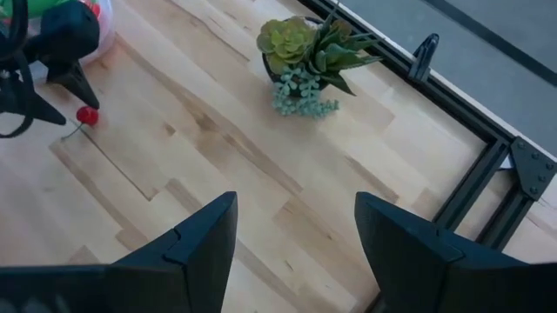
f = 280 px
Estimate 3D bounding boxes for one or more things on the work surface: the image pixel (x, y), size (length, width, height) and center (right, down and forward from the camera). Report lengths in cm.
1. green succulent plant: [334, 49]; [7.4, 7.3, 11.6]; [7.3, -11.1, 34.5] cm
2. green succulent plant: [309, 103]; [8.6, 3.5, 7.0]; [3.8, -7.5, 35.9] cm

